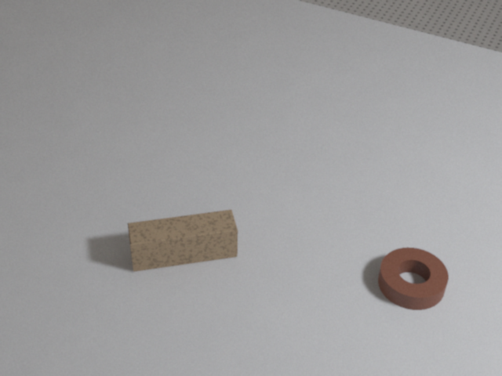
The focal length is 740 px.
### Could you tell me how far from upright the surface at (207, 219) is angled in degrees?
90

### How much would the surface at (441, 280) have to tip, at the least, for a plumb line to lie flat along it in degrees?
90

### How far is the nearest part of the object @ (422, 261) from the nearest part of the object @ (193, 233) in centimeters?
15

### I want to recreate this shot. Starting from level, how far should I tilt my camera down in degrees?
41

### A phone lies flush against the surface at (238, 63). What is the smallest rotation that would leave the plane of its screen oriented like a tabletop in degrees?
0

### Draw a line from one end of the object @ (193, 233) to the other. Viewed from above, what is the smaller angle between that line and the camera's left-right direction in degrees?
12

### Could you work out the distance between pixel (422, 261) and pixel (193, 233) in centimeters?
23

